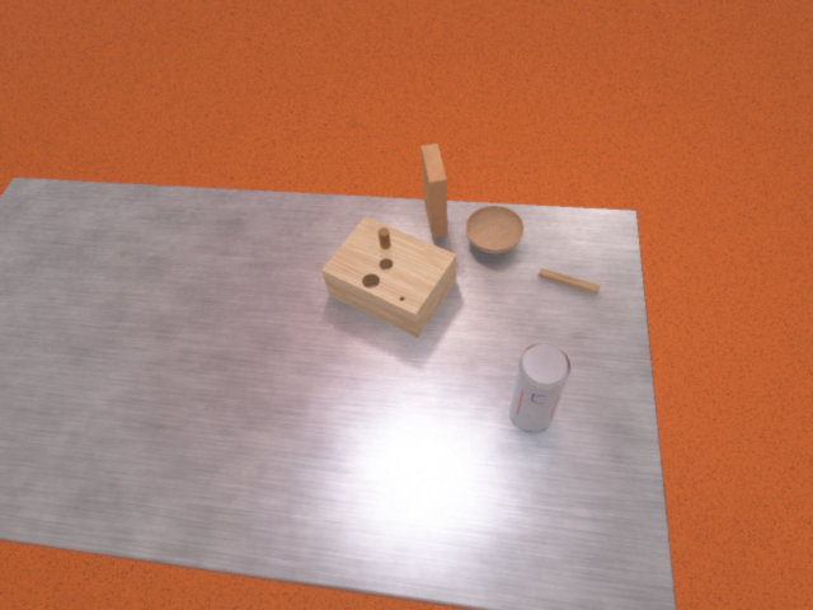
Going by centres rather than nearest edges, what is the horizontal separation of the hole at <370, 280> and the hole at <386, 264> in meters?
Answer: 0.033
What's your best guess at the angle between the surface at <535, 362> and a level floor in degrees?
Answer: 0
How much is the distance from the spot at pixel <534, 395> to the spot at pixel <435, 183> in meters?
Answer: 0.323
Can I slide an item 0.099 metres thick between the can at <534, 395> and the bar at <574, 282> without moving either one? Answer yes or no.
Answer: yes
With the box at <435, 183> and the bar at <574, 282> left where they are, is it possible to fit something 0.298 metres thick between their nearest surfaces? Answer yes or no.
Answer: no
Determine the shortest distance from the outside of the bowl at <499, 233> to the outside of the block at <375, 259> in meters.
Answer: 0.052
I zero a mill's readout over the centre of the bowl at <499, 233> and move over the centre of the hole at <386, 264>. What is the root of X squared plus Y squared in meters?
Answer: 0.174
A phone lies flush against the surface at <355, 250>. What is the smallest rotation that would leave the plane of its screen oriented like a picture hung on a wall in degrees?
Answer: 90
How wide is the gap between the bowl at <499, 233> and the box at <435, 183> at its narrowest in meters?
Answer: 0.027
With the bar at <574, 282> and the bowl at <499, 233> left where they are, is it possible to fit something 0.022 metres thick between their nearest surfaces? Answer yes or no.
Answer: yes
